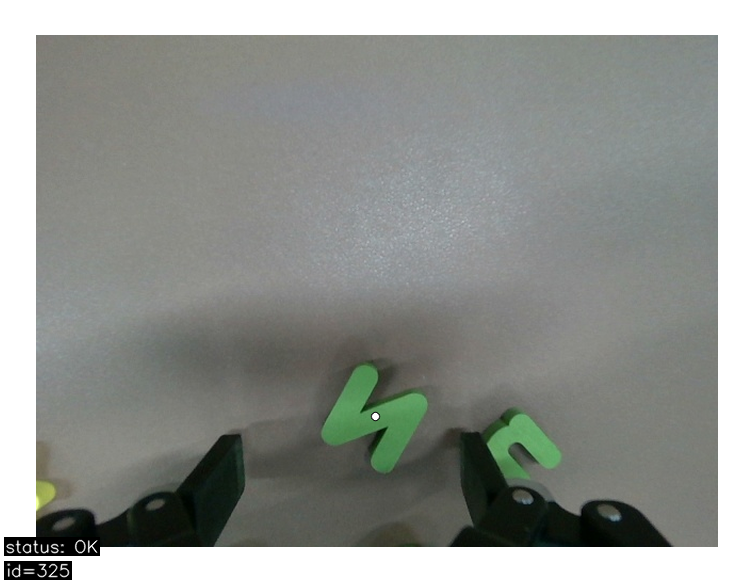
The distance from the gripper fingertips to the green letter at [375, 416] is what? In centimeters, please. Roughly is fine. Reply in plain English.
3 cm away.
